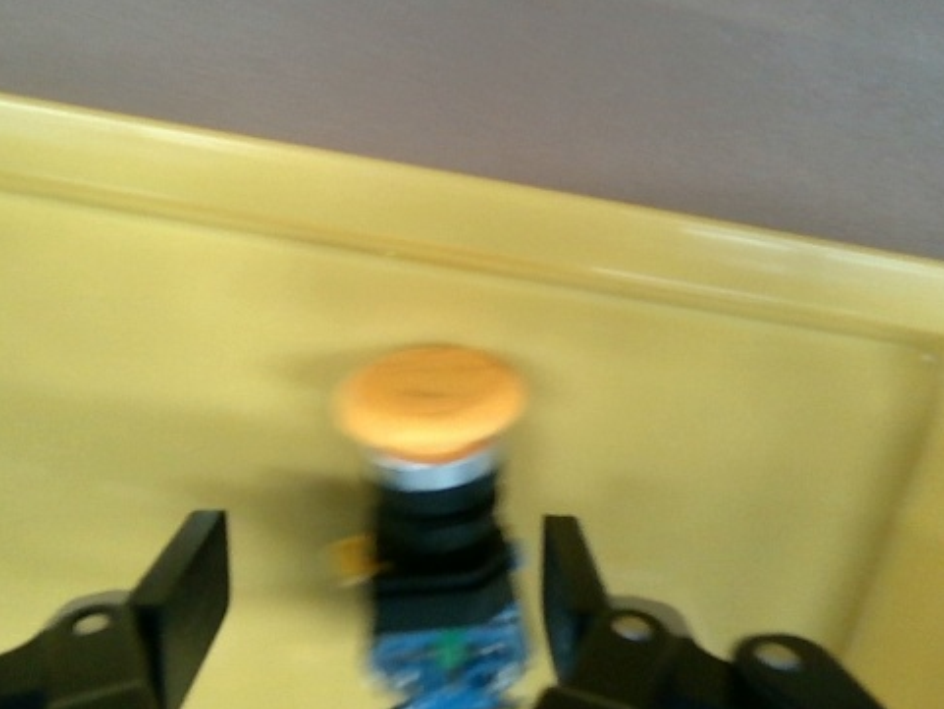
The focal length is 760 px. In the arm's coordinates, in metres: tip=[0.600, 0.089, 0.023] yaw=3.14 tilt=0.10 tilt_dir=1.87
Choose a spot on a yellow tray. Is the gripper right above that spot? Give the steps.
Yellow tray: pixel (89, 325)
Spot straight below the gripper: (390, 550)
Error right in the image ≈ -0.069 m
Error up in the image ≈ 0.045 m
Image right, in the arm's axes = (cos(yaw), sin(yaw)) = (cos(3.14), sin(3.14)) = (-1.000, 0.002)
Image up, in the arm's axes = (-sin(yaw), cos(yaw)) = (-0.002, -1.000)
Move = error right · image right + error up · image up = -0.069 · (-1.000, 0.002) + 0.045 · (-0.002, -1.000) = (0.069, -0.045) m
Target = tip + move = (0.600, 0.089) + (0.069, -0.045) = (0.669, 0.044) m
Length of the move = √(0.069² + (-0.045)²) = 0.082 m
Lined up (within 0.02 m)? 0.082 ≥ 0.02, so no
